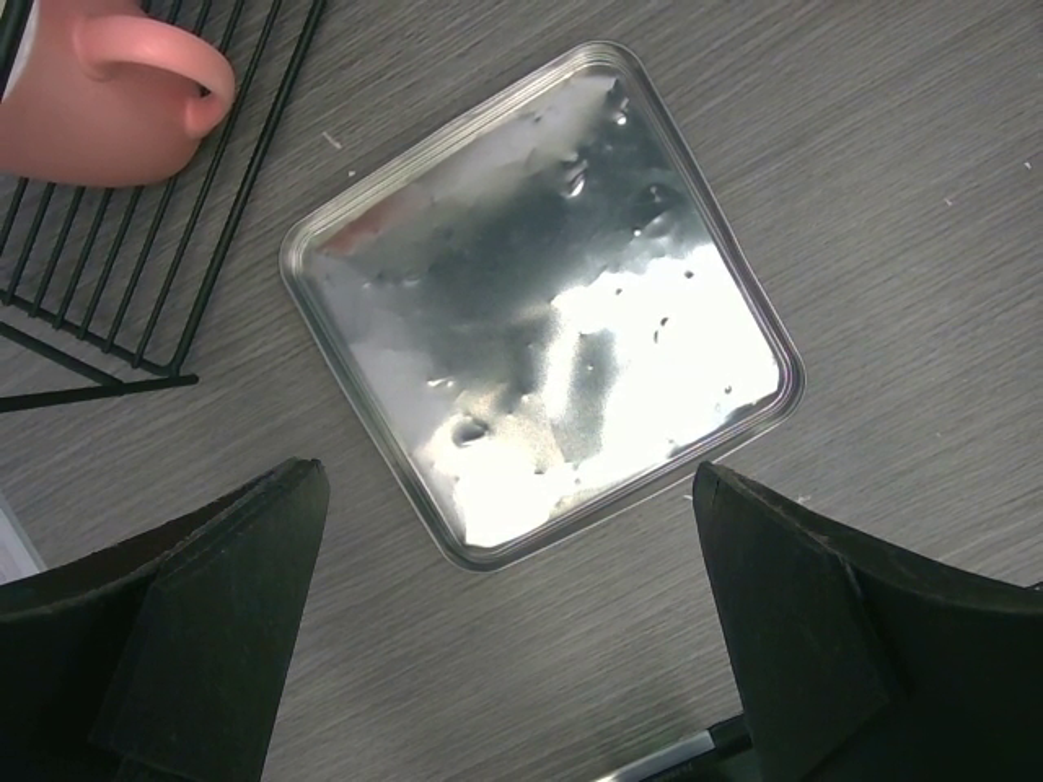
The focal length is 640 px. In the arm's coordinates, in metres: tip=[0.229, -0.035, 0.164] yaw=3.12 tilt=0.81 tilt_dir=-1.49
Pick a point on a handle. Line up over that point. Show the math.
Handle: at (110, 41)
Spot straight below the gripper: (544, 409)
Error right in the picture ≈ -0.126 m
Error up in the picture ≈ 0.120 m
Picture right, in the arm's axes = (cos(yaw), sin(yaw)) = (cos(3.12), sin(3.12)) = (-1.000, 0.022)
Picture up, in the arm's axes = (-sin(yaw), cos(yaw)) = (-0.022, -1.000)
Move = error right × picture right + error up × picture up = -0.126 × (-1.000, 0.022) + 0.120 × (-0.022, -1.000) = (0.123, -0.123) m
Target = tip + move = (0.229, -0.035) + (0.123, -0.123) = (0.352, -0.158) m
Length of the move = √(0.123² + (-0.123)²) = 0.174 m
Already lined up (within 0.02 m)? 0.174 ≥ 0.02, so no
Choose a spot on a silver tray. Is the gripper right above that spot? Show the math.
Silver tray: at (541, 318)
Spot straight below the gripper: (544, 409)
Error right in the picture ≈ -0.002 m
Error up in the picture ≈ 0.042 m
Picture right, in the arm's axes = (cos(yaw), sin(yaw)) = (cos(3.12), sin(3.12)) = (-1.000, 0.022)
Picture up, in the arm's axes = (-sin(yaw), cos(yaw)) = (-0.022, -1.000)
Move = error right × picture right + error up × picture up = -0.002 × (-1.000, 0.022) + 0.042 × (-0.022, -1.000) = (0.001, -0.042) m
Target = tip + move = (0.229, -0.035) + (0.001, -0.042) = (0.230, -0.077) m
Length of the move = √(0.001² + (-0.042)²) = 0.042 m
Lined up (within 0.02 m)? 0.042 ≥ 0.02, so no
